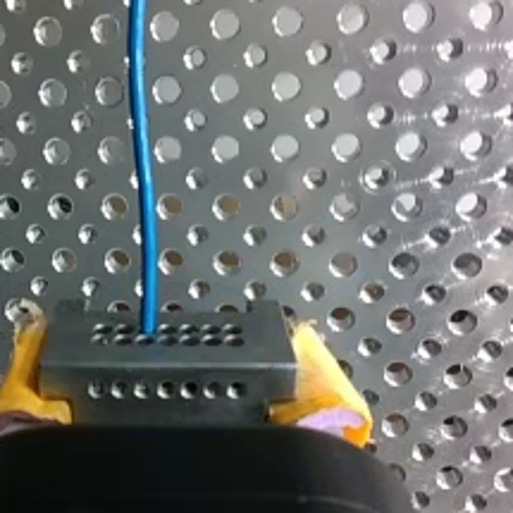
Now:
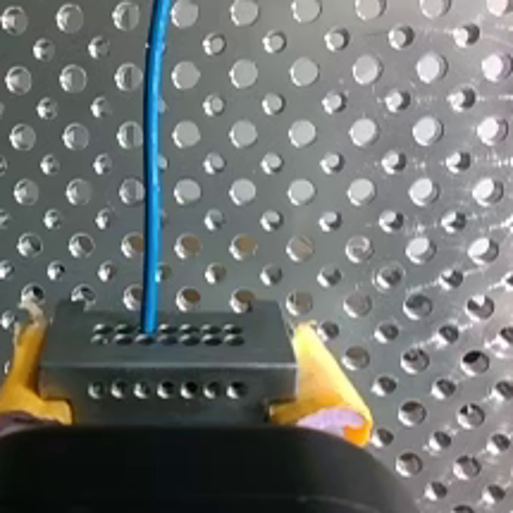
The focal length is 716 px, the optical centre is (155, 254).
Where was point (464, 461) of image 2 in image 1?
[450, 422]
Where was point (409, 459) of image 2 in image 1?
[395, 420]
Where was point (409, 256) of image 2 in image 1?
[398, 209]
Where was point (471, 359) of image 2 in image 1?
[458, 318]
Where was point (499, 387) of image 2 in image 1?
[487, 347]
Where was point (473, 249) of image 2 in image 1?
[464, 202]
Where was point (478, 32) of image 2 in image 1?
out of view
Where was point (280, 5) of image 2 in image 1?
out of view
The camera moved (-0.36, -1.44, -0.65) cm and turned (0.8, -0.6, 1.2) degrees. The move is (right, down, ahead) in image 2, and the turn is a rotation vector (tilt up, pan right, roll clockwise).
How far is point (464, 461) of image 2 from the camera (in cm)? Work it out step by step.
Match in image 1: (450, 422)
Lens distortion: small
Corrected for the turn = (450, 422) rotated by (-0.8, 0.6, -1.2) degrees = (463, 427)
Parallax in y = 427 - 461 = -34 px
Pixels from centre = 427 - 254 = 173 px
Depth = (focal length · move down - pixels from centre · move ahead) / parallax = (716 · (-1.44) - 173 · (-0.65)) / (-34) = (-1031.04 - (-112.45)) / (-34) = -918.59 / (-34) = 27.0 cm
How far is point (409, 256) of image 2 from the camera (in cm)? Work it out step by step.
Match in image 1: (398, 209)
Lens distortion: small
Corrected for the turn = (398, 209) rotated by (-0.8, 0.6, -1.2) degrees = (405, 214)
Parallax in y = 214 - 256 = -42 px
Pixels from centre = 214 - 254 = -40 px
Depth = (focal length · move down - pixels from centre · move ahead) / parallax = (716 · (-1.44) - (-40) · (-0.65)) / (-42) = (-1031.04 - 26) / (-42) = -1057.04 / (-42) = 25.2 cm
